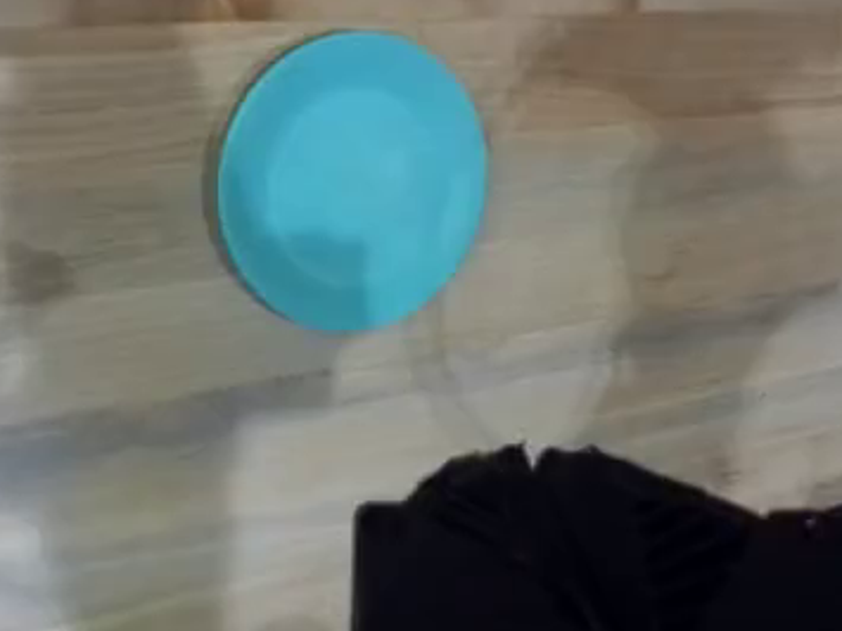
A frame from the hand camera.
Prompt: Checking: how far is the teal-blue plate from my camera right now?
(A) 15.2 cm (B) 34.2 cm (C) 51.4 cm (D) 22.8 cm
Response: (B)

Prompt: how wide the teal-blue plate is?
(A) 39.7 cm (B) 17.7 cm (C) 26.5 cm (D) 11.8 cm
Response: (D)

